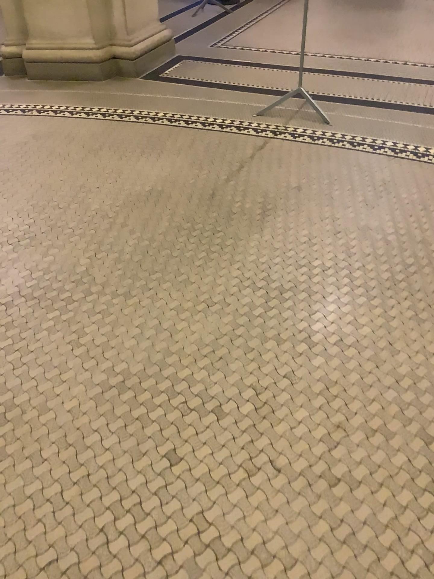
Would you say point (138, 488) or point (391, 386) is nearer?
point (138, 488)

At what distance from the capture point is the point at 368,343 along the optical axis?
170 centimetres

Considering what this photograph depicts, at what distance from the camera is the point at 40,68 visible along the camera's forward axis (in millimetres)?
4070

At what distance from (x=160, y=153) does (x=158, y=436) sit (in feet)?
6.41

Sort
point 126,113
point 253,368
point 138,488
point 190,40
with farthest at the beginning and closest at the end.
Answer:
point 190,40, point 126,113, point 253,368, point 138,488

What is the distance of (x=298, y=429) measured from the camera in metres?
1.44

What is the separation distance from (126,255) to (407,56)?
139 inches

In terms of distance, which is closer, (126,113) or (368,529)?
(368,529)

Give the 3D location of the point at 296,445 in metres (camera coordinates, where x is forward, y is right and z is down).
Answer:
(1.40, 0.23, 0.47)

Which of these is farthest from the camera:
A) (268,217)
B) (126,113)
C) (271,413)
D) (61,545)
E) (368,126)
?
(126,113)

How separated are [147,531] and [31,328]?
0.90 m

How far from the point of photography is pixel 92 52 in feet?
12.8

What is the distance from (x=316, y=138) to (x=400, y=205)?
880 millimetres

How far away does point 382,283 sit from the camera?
1.95m

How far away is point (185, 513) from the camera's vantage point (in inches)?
49.4

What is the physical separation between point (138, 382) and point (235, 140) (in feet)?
6.40

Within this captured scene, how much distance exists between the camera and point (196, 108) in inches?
138

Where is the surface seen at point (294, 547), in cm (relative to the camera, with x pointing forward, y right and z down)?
(119, 19, 65)

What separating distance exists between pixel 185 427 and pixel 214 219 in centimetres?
116

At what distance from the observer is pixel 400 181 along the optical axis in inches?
102

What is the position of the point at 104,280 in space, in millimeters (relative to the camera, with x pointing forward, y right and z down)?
(2000, -468, -12)

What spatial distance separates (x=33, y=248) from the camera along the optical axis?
7.23 ft

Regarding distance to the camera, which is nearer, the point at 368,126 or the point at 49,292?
the point at 49,292
